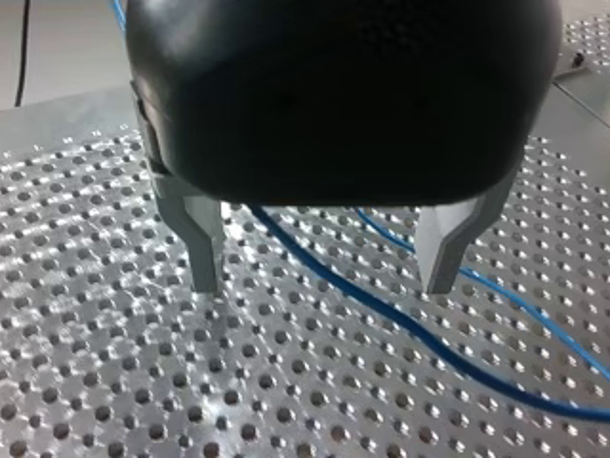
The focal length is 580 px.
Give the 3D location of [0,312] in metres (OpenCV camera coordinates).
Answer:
(-0.166, 0.045, 0.310)

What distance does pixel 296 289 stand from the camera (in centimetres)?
34.3

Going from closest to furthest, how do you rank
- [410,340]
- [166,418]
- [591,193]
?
[166,418], [410,340], [591,193]

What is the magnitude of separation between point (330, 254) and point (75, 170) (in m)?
0.18

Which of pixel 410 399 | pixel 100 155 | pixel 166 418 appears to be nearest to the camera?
pixel 166 418

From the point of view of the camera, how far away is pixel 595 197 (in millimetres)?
429

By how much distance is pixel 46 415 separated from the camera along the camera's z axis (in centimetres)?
27.6

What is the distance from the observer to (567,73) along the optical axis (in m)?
0.53

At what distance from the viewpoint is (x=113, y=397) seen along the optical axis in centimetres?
28.6

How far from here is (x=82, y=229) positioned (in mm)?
354

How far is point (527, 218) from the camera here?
40.6cm

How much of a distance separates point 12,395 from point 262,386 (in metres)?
0.12

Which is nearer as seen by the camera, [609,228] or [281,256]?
[281,256]

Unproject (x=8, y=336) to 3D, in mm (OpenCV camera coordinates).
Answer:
(-157, 57, 301)

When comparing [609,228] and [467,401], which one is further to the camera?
[609,228]

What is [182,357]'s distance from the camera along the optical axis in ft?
1.00

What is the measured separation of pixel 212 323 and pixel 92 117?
0.652ft

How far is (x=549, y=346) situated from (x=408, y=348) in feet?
0.27

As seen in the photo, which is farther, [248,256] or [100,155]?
[100,155]

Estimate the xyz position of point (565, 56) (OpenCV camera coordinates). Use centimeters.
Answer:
(23.8, -15.8, 54.8)

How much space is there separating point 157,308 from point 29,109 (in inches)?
7.96

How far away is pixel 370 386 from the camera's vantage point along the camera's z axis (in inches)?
12.10

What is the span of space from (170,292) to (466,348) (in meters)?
0.17
